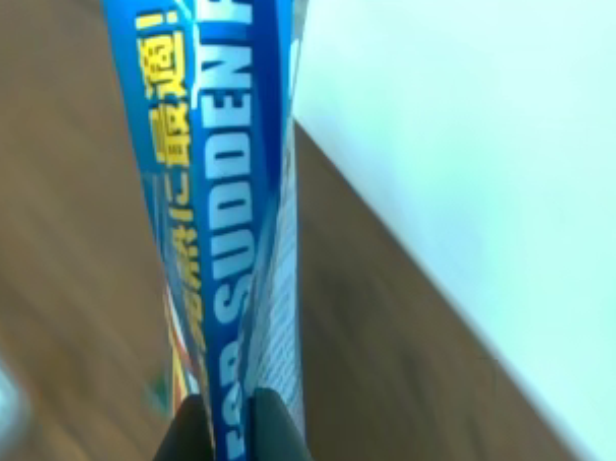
At what distance from the camera does pixel (x=462, y=218) appear?
Answer: 55.5 centimeters
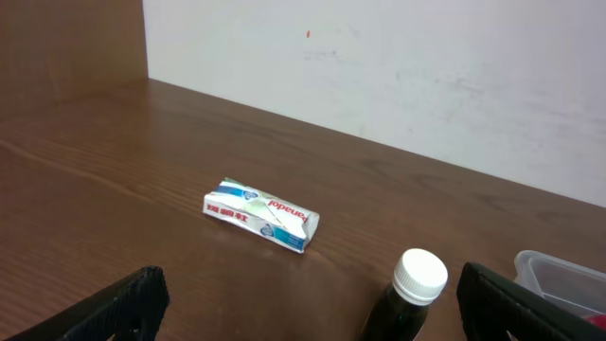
At what distance from the camera does pixel (x=408, y=90) appear?
Answer: 54.3 centimeters
